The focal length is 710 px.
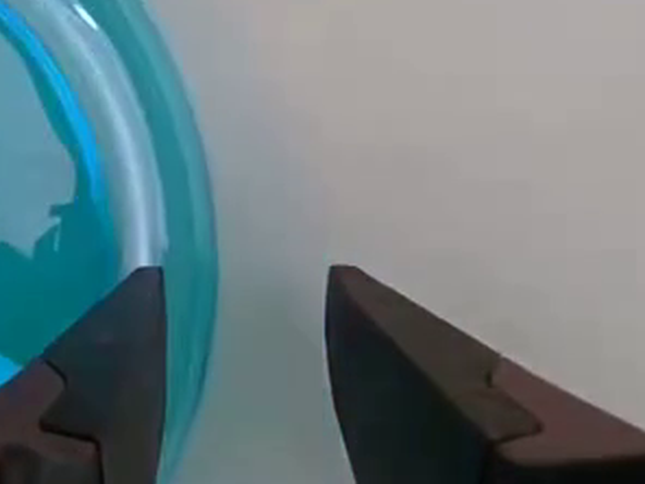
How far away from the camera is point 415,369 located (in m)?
0.078

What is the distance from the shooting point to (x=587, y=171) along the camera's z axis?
133 millimetres

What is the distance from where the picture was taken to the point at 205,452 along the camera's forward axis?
117 millimetres

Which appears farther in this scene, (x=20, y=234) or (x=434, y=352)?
(x=20, y=234)

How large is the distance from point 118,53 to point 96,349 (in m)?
0.066

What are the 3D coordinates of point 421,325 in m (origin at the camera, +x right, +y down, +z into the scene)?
(0.011, 0.009, 0.086)

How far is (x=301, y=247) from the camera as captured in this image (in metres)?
0.122

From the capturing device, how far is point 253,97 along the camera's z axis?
122mm

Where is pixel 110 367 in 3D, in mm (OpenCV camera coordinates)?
(-21, 13, 69)

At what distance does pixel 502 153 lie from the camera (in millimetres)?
130

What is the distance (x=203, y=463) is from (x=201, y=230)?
38 mm

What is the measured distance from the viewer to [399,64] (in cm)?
12.7

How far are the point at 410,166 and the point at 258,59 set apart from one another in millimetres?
32

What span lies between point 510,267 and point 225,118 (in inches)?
2.15

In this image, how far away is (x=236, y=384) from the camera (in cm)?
11.9

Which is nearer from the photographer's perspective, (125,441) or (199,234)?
(125,441)

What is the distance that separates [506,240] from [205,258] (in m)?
0.051

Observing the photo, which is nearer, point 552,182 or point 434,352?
point 434,352

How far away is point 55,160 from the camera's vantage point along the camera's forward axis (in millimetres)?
118

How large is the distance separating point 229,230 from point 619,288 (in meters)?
0.067

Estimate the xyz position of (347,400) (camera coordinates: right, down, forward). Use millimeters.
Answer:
(3, 21, 98)
